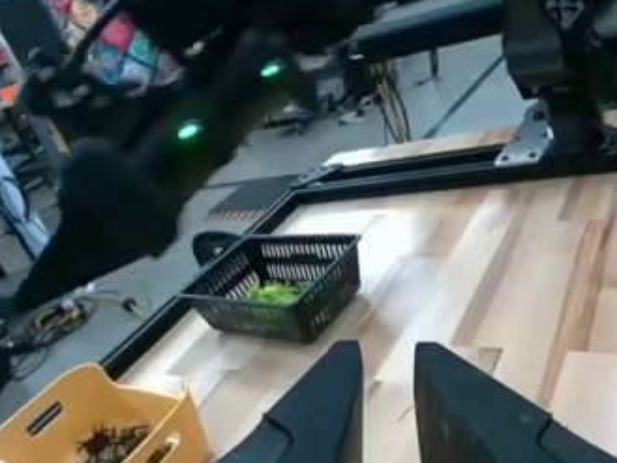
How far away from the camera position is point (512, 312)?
1.513 feet

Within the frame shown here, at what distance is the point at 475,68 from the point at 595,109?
12.666 feet

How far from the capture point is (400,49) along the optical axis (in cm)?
104.9

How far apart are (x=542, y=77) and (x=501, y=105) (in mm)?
2966

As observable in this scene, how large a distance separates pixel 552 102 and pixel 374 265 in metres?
0.24

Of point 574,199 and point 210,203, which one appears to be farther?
point 210,203

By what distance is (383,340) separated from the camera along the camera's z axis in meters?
0.49

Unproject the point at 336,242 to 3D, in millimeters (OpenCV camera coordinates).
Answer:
(27, 11, 571)

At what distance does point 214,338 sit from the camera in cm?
59.4

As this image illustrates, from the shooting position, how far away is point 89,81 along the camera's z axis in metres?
0.33

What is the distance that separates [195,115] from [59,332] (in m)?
2.87

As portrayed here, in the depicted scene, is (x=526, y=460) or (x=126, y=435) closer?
(x=526, y=460)

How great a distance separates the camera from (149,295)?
2.94 metres

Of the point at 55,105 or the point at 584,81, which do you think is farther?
the point at 584,81

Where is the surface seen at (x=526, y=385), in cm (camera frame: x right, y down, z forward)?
(14.2, 10.1, 38.7)

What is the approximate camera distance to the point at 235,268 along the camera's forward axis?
63.2cm

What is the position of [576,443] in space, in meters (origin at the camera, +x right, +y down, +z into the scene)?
(0.030, 0.024, 0.066)

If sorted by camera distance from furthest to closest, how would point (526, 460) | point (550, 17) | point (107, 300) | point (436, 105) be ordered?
1. point (436, 105)
2. point (107, 300)
3. point (550, 17)
4. point (526, 460)

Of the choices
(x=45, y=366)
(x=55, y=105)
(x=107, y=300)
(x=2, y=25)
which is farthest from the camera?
(x=2, y=25)

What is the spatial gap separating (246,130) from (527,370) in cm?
24.1

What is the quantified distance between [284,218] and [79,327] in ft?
7.91

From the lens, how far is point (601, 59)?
0.58m

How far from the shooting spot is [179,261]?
3.22 metres
